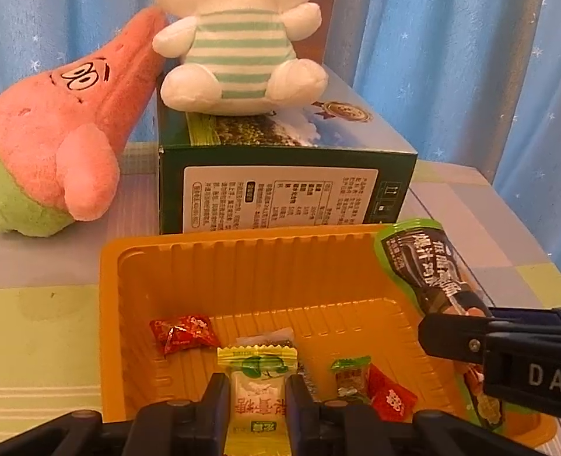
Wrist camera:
I want to know how far the yellow-and-white candy located at (x=257, y=405) is from the camera. (Unit: mm)
139

Distance of the red candy located at (x=182, y=330) from the lens, in mm?
300

Let me know the depth of pixel (x=192, y=165). (Unit: mm)
301

Estimate the camera's range to the orange tray located at (x=213, y=265). (Unit: mm)
319

Between pixel (x=432, y=65) and pixel (x=516, y=250), which is at greater depth?
pixel (x=432, y=65)

